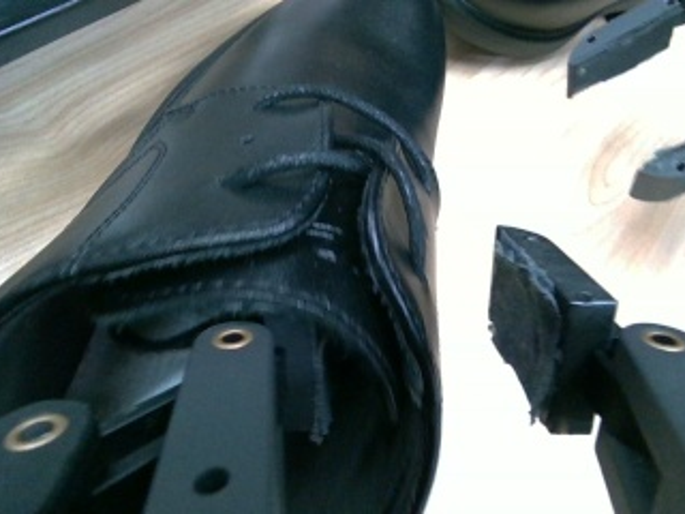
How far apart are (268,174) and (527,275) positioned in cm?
5.4

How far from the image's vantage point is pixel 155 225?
0.082m

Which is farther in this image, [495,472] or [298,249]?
[495,472]

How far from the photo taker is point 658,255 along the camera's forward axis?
0.263 m

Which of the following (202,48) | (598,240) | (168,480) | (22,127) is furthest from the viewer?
(598,240)

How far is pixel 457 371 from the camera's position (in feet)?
0.634

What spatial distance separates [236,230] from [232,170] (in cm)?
2.0

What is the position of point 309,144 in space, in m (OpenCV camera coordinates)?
(-0.007, -0.023, 0.097)

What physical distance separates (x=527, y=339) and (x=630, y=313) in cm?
19.5

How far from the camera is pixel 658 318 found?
0.246 meters

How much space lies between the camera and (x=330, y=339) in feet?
0.246

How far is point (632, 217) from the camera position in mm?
265

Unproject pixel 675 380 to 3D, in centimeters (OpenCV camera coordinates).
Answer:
(4.6, 1.7, 6.0)

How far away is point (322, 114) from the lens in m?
0.108

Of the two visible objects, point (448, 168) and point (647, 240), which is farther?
point (647, 240)

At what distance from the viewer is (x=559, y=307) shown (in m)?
0.075

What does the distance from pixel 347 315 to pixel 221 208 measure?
0.098 ft

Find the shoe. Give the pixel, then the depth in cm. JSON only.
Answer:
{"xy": [270, 159], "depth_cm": 9.3}
